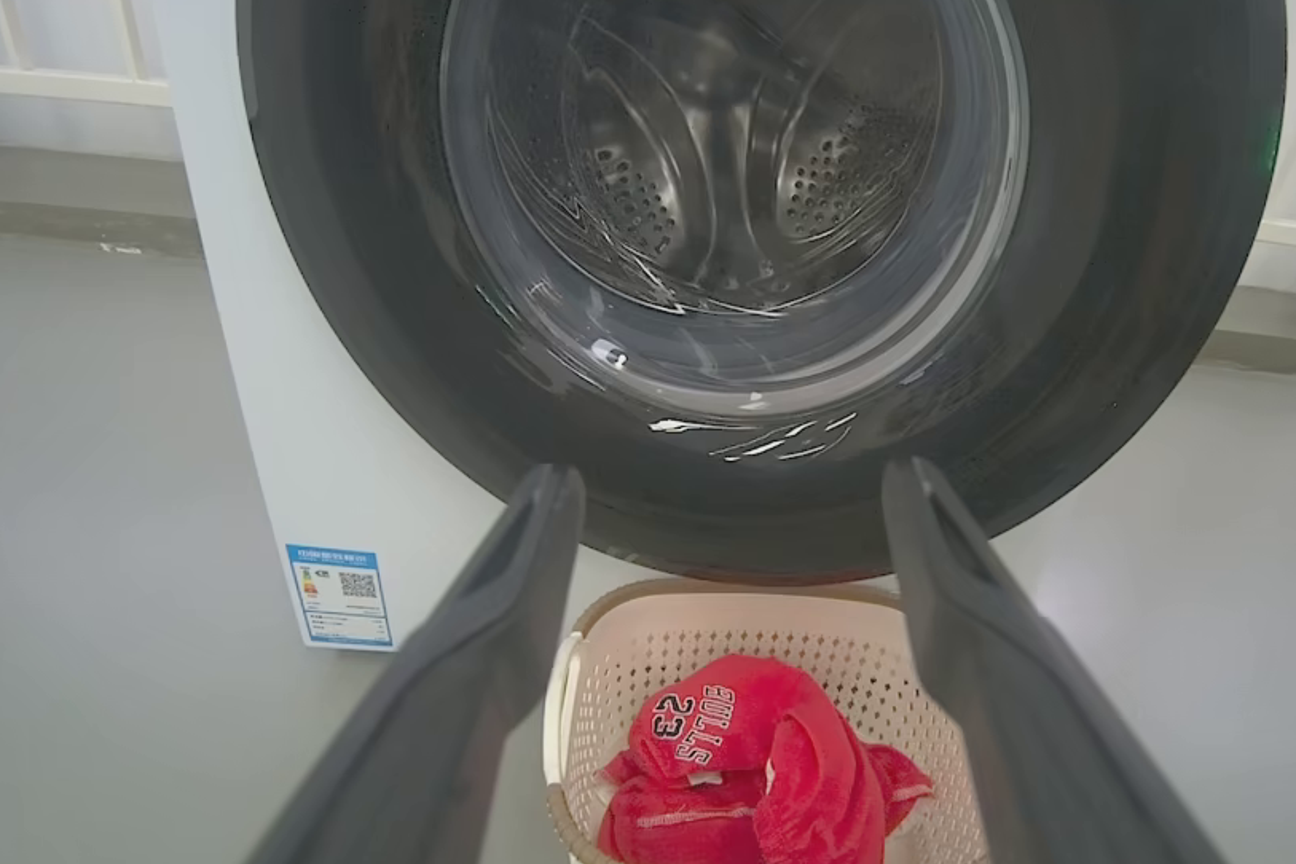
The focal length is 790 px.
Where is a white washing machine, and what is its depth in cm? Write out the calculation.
Location: (721, 42)
Edge pixels: (201, 224), (1253, 224)
Size in the image = 1253 - 201 = 1052 px
True size ≈ 55.3 cm
Distance = focal length × true size / size in the image = 790 × 55.3 / 1052 = 41.5 cm
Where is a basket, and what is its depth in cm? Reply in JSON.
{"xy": [663, 627], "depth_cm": 59.5}
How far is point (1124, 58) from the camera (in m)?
0.368
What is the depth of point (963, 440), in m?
0.456
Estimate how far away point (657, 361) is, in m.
0.517
